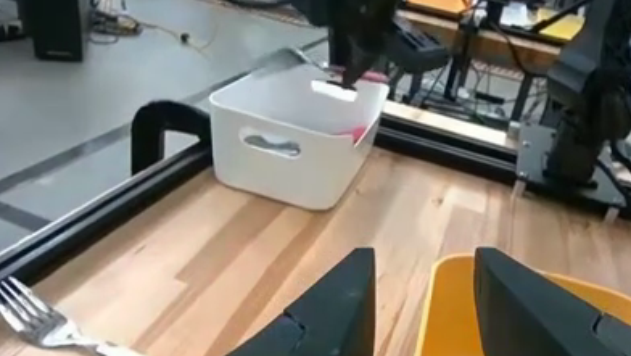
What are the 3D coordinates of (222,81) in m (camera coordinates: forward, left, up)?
(3.414, 0.574, 0.612)

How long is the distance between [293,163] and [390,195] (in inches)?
4.79

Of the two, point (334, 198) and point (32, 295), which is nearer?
point (32, 295)

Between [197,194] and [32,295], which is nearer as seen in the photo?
[32,295]

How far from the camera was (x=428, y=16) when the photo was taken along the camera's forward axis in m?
1.599

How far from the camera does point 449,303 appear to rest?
0.319 m

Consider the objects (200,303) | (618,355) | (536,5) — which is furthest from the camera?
(536,5)

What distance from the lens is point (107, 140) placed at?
249.6 cm

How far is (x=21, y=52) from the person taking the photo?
3.362 metres

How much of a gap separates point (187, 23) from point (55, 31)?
44.78 inches

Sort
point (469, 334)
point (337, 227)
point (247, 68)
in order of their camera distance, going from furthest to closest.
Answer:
point (247, 68) > point (337, 227) > point (469, 334)

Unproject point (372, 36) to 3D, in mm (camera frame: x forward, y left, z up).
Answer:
(457, -51, 125)

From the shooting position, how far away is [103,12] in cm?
394.4

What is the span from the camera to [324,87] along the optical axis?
2.064 ft

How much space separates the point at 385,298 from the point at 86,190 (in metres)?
1.940

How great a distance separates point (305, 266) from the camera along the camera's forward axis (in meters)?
0.419

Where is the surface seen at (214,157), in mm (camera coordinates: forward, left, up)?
(502, 92, 19)

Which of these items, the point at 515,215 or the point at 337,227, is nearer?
the point at 337,227

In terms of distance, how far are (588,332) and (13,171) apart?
2.422m

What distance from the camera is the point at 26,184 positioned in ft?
6.892

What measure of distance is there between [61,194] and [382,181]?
1815mm

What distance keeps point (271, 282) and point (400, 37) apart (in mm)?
228

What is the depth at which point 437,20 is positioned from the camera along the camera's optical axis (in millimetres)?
1587
